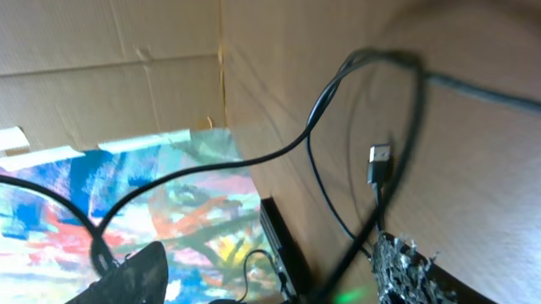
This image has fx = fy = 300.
### The point at (341, 29) or the point at (500, 302), farther from camera?
point at (341, 29)

### camera to the point at (419, 225) longer than camera to the point at (522, 140)?
Yes.

### Estimate the camera's range to the point at (506, 135). (in centimeters) Number only.
14.1

### Compute the depth of the point at (116, 64) in camera coordinates. (in centimeters) Number only.
66.5

